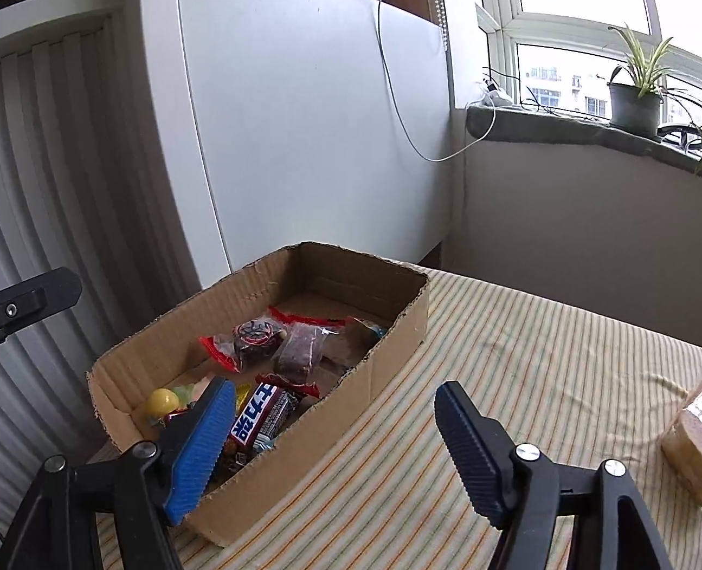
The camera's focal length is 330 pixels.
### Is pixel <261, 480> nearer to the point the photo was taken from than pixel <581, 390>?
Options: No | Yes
Yes

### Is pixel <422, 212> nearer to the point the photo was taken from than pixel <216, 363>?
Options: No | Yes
No

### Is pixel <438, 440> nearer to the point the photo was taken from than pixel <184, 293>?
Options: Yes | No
Yes

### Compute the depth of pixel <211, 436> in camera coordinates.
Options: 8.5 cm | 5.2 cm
8.5 cm

